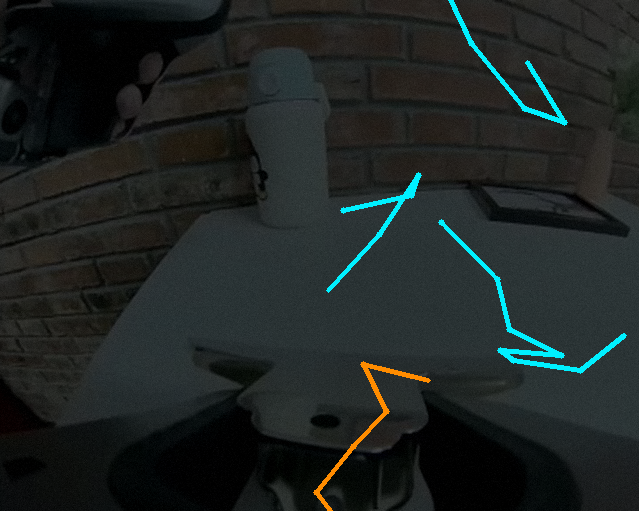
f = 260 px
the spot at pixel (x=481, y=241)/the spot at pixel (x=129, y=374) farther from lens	the spot at pixel (x=481, y=241)
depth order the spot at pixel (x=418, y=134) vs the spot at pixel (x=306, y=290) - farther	the spot at pixel (x=418, y=134)
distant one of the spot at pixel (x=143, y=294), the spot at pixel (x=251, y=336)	the spot at pixel (x=143, y=294)
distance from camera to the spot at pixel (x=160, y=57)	4.3 inches
